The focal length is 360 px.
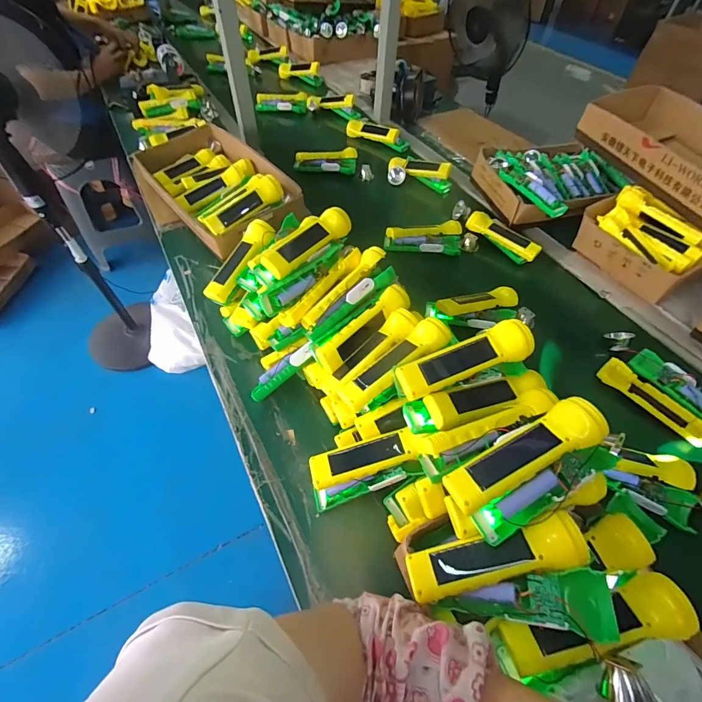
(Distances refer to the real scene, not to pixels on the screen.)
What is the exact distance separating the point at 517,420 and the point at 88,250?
2.17 meters

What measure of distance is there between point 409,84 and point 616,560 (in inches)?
51.80

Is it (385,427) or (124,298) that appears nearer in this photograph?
(385,427)

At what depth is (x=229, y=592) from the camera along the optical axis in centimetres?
105.9

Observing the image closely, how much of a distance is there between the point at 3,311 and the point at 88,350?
0.53m

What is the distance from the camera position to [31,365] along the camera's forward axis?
4.980 feet

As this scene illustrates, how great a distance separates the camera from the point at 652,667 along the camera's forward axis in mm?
339

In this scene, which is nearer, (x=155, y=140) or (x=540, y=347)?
(x=540, y=347)

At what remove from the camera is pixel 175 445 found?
141.5 cm

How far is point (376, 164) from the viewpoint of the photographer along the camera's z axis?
1143 millimetres

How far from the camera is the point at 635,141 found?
761 millimetres

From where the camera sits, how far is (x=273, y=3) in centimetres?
183.9

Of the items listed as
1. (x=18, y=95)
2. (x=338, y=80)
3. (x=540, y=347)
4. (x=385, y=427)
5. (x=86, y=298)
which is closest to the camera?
(x=385, y=427)

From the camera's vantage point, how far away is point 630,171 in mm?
799

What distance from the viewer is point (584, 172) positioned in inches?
35.60

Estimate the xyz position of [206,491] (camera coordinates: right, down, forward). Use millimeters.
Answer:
(-533, 520, 1346)

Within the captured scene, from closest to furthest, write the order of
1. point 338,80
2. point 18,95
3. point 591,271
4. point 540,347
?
1. point 540,347
2. point 591,271
3. point 18,95
4. point 338,80

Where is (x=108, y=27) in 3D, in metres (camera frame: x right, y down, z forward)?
(-1.084, -1.446, 1.628)

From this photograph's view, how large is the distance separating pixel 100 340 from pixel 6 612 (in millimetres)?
993

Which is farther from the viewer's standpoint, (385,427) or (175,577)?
(175,577)

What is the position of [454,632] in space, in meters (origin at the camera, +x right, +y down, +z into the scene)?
(0.090, 0.244, 0.316)

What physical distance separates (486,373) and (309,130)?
47.78 inches

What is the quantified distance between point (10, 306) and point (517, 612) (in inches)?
90.69
